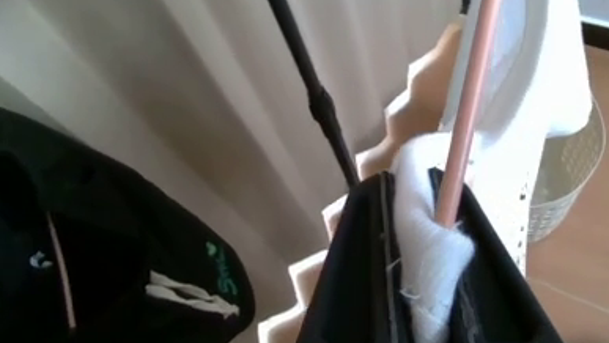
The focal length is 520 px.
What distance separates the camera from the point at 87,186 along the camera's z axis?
0.528 metres

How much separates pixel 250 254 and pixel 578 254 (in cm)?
84.7

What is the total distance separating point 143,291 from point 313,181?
0.866 m

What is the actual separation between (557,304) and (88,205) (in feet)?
3.728

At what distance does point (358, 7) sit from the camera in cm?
111.5

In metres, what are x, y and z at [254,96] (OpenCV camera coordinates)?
(-0.088, -0.139, 0.990)

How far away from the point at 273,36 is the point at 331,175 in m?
0.492

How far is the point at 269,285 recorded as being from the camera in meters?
1.340

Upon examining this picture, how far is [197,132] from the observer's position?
2.982 feet

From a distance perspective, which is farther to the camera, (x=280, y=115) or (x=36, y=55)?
(x=280, y=115)

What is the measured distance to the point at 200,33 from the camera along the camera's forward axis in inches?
32.58

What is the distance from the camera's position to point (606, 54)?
5.064ft

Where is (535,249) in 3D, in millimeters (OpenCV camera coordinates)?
(624, 207, 1291)

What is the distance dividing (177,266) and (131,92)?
11.60 inches

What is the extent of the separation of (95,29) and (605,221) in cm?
125.8

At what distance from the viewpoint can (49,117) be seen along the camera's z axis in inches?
26.53

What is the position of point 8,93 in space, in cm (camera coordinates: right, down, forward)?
(-32.8, -8.6, 62.6)

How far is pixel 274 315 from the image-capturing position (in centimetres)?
142.4

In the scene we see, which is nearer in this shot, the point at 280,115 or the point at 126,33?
the point at 126,33

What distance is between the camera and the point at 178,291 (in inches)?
20.55
